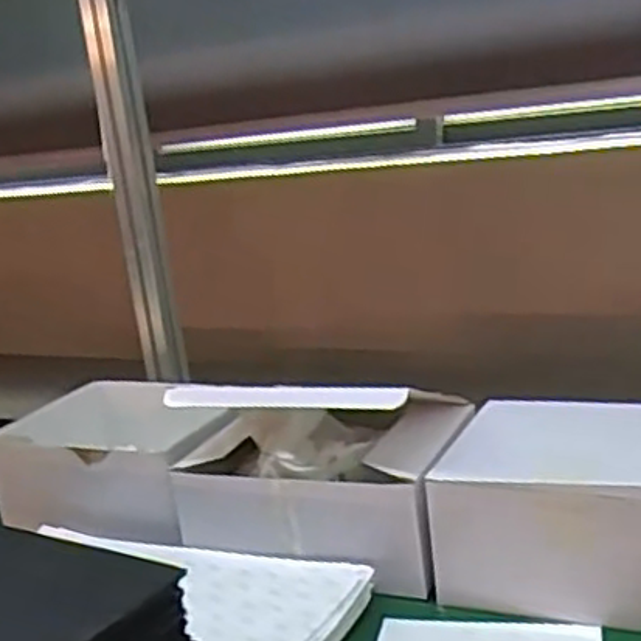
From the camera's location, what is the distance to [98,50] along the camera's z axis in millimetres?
1169

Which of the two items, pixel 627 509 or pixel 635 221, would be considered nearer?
pixel 627 509

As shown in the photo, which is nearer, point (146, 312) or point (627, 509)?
point (627, 509)

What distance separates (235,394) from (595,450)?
32.0 cm

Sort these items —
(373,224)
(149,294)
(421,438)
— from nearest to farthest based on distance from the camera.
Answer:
(421,438) → (149,294) → (373,224)

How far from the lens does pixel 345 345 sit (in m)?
2.235

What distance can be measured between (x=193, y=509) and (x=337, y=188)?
4.186ft

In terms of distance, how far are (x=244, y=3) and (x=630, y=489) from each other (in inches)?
50.48

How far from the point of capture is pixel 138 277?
1.237 m

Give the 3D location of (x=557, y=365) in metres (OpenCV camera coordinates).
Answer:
(0.492, 0.094, 2.023)

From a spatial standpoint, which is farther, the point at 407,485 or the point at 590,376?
the point at 590,376

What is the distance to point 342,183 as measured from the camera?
6.853 feet

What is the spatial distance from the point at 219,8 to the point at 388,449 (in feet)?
3.660

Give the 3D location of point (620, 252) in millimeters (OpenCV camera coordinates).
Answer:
(576, -130, 1894)

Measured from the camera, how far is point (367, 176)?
2074 millimetres

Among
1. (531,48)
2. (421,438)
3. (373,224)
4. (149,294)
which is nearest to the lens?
(421,438)

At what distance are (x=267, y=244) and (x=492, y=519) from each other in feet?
4.733

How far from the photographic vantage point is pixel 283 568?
0.858 meters

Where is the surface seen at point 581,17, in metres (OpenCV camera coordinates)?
(0.461, -0.534, 1.760)

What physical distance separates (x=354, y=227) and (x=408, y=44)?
1.406 ft

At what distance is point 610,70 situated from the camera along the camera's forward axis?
5.855ft

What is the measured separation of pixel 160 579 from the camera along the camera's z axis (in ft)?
2.193

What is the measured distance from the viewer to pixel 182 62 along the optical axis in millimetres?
1799
